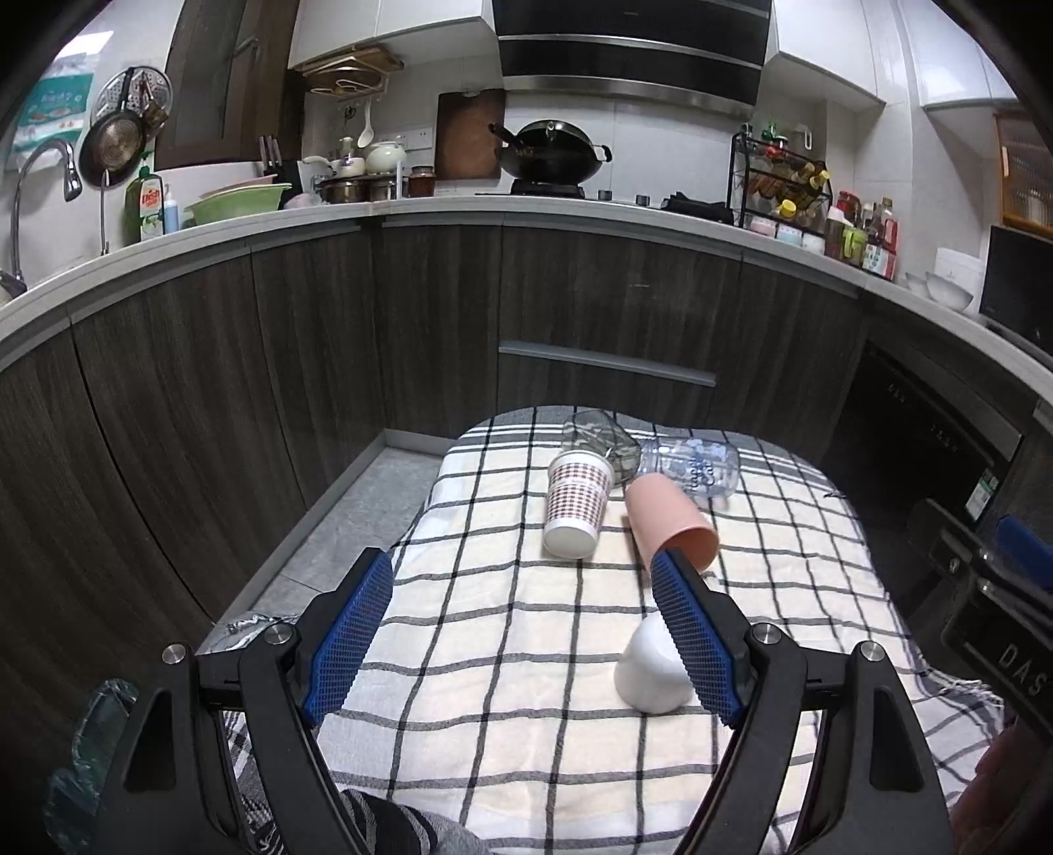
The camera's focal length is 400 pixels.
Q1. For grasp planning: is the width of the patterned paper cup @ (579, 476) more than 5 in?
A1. no

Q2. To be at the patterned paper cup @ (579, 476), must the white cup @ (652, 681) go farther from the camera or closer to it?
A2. farther

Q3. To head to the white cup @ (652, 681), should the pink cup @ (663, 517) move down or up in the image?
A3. down

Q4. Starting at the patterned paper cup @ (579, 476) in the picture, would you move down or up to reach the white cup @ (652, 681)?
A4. down

